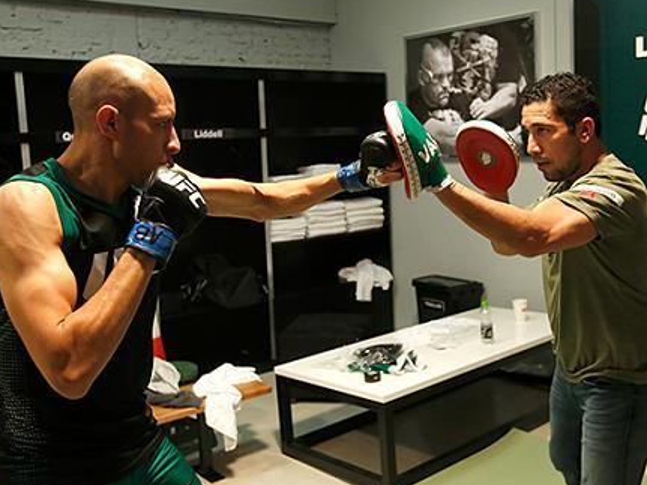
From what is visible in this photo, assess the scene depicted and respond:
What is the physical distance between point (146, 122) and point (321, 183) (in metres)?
0.68

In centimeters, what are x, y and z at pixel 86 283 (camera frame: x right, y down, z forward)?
(-49, 8, 161)

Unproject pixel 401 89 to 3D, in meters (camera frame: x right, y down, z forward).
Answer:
(0.55, -1.07, 5.14)

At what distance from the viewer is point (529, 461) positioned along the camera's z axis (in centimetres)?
323

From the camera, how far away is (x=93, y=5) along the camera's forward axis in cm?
466

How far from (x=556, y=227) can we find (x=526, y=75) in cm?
280

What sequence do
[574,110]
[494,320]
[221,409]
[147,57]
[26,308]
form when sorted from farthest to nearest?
[147,57] > [494,320] > [221,409] > [574,110] > [26,308]

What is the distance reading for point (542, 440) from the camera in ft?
11.3

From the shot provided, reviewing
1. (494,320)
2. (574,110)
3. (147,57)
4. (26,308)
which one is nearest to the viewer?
(26,308)

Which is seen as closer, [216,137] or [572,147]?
[572,147]

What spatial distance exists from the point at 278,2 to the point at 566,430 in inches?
159

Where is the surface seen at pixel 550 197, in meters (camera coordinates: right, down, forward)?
(0.62, -0.12, 1.98)

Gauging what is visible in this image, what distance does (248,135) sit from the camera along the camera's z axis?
14.8ft

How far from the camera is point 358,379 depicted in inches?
126

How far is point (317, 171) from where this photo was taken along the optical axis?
4.86 meters

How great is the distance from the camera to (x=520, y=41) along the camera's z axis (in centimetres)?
428

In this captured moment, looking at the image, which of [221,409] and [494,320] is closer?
[221,409]

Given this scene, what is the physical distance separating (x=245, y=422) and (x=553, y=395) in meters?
2.20

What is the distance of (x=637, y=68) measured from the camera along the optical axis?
3.67 m

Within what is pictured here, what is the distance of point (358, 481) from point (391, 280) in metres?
2.20

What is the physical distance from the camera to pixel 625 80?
3.73 metres

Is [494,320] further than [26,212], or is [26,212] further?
[494,320]

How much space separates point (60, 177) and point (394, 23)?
12.8 ft
